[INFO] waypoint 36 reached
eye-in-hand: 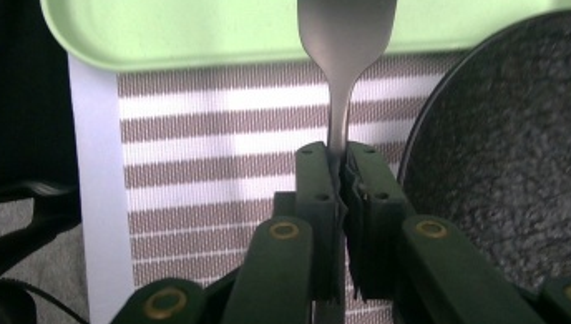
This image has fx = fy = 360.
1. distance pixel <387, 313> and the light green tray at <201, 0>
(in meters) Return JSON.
{"answer_m": 0.188}
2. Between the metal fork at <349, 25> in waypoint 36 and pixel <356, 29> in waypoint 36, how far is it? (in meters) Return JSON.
{"answer_m": 0.002}
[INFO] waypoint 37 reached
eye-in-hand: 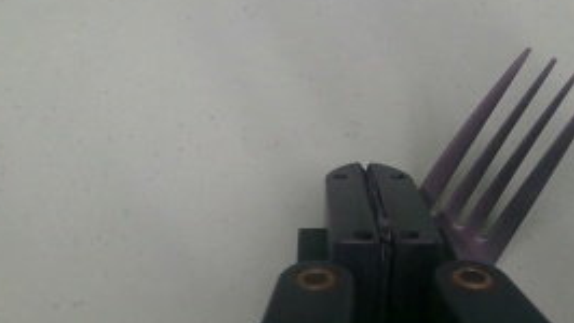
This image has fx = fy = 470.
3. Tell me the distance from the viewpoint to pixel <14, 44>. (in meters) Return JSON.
{"answer_m": 0.134}
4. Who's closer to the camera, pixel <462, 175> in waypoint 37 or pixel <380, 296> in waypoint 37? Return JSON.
{"answer": "pixel <380, 296> in waypoint 37"}
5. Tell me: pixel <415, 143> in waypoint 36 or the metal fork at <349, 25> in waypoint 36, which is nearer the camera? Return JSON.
{"answer": "metal fork at <349, 25> in waypoint 36"}
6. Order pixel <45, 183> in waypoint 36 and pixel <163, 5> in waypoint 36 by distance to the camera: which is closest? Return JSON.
{"answer": "pixel <163, 5> in waypoint 36"}
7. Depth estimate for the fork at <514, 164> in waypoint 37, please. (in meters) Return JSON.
{"answer_m": 0.114}
